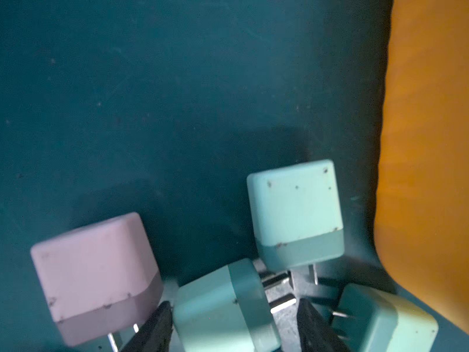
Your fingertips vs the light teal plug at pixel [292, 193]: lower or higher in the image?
Lower.
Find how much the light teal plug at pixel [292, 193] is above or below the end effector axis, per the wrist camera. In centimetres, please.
Up: 4.5 cm.
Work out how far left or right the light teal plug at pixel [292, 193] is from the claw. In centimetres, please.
Right: 2.6 cm.
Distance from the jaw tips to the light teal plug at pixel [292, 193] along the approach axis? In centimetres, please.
1.7 cm.
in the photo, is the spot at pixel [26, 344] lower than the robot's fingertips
Yes.
